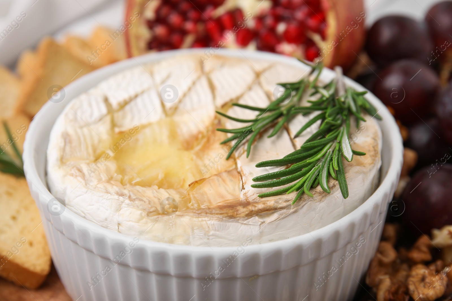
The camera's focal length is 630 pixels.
Which lies at the greater depth: the toasted bread slice at pixel (47, 74) or the small rosemary sprig at pixel (316, 145)?
the toasted bread slice
How broad is the red grape at pixel (408, 89)?
2.4 centimeters
Of the baked camembert cheese and the red grape at pixel (408, 89), which has the smaller depth?
the baked camembert cheese
Along its longest axis, how long is the baked camembert cheese?
10.4 centimeters
